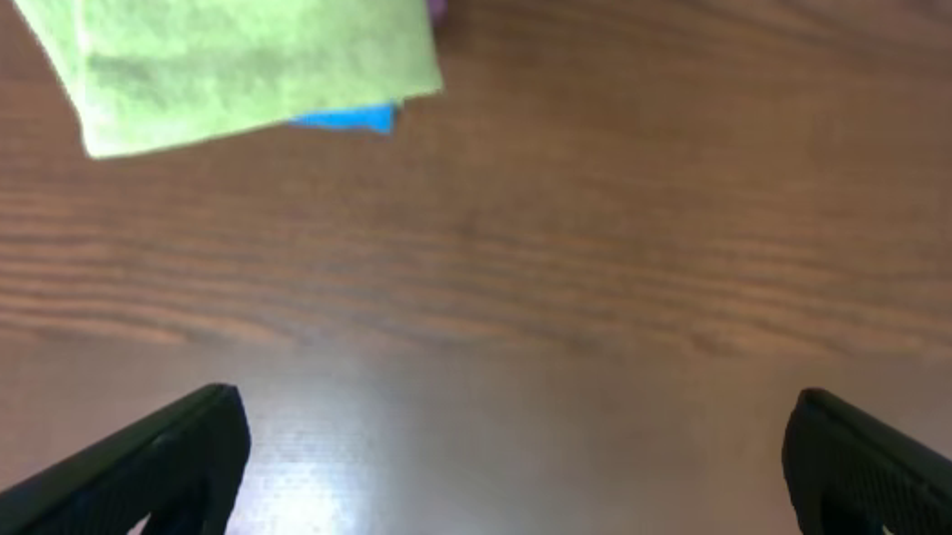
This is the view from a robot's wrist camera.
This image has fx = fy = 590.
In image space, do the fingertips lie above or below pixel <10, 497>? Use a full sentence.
The fingertips appear above pixel <10, 497> in the shot.
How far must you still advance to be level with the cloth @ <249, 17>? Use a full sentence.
Looking down the gripper's axis, the fingertips are behind the cloth @ <249, 17> by 8 inches.
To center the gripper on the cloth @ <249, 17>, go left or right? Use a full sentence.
From the hand's current position, the cloth @ <249, 17> is to the left.
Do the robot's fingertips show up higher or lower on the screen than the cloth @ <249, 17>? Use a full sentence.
In the 2D image, the robot's fingertips appear lower than the cloth @ <249, 17>.
